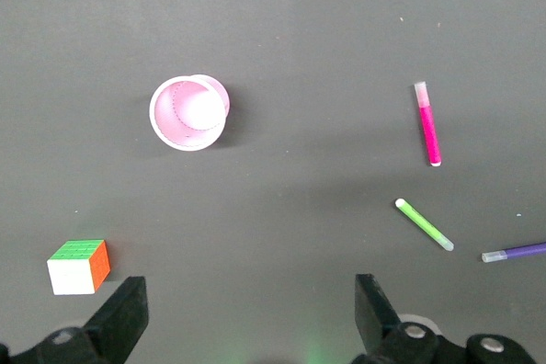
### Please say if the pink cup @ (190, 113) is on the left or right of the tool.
left

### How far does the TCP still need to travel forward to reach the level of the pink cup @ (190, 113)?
approx. 363 millimetres

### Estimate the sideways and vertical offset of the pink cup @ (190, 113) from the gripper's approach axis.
left by 113 millimetres, then up by 104 millimetres

